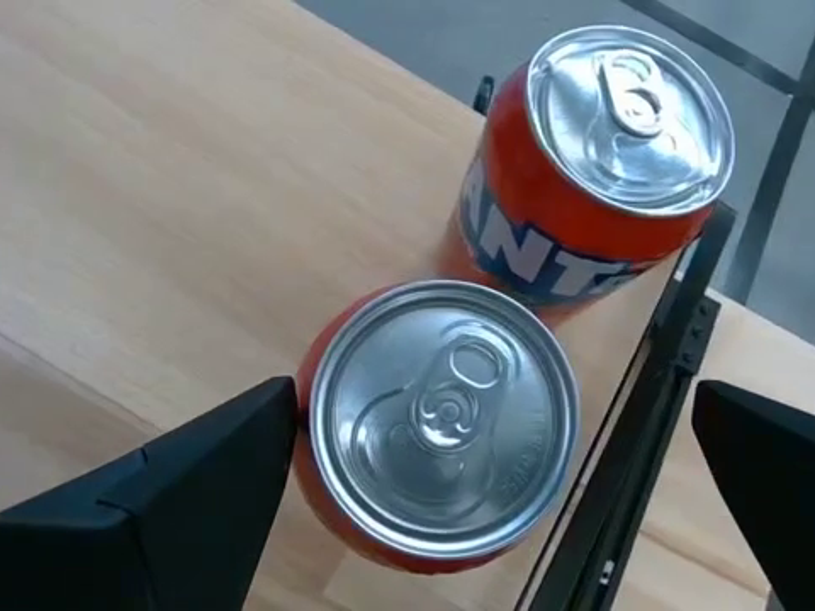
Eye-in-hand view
Which way to the red can @ column 603, row 167 from the tool tip, left or right?
right
What forward distance along the gripper's pointing direction separates the fingertips from the red can @ column 603, row 167, in centimeters? Just the number.
3.7
